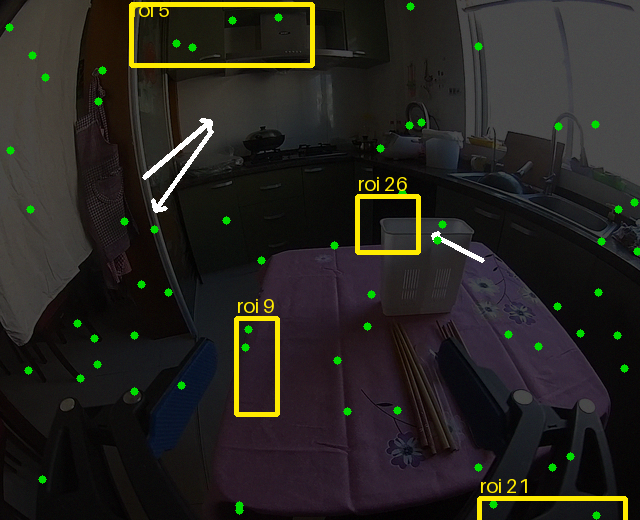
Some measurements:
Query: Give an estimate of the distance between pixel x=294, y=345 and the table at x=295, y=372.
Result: 5.6 centimetres
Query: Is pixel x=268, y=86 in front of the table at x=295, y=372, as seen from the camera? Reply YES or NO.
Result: NO
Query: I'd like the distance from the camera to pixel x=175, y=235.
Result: 147.3 centimetres
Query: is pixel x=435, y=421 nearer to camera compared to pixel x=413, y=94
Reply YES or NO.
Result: YES
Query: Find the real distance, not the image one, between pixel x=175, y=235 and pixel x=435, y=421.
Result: 163.0 centimetres
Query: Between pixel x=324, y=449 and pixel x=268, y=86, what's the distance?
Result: 243.2 centimetres
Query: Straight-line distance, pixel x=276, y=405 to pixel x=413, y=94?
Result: 224.7 centimetres
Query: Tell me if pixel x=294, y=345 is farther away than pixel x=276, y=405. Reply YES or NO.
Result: YES
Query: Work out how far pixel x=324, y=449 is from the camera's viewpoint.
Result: 25.1 centimetres
